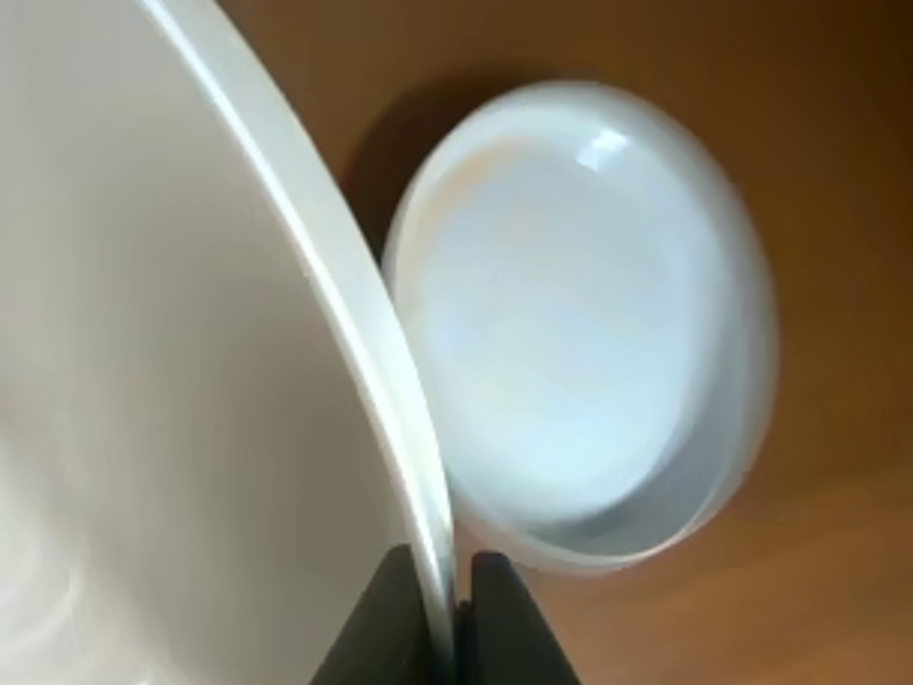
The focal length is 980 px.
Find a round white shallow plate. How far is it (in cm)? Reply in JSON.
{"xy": [578, 271], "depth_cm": 42.0}
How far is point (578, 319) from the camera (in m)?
0.415
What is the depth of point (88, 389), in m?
0.122
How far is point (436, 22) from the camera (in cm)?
41.3
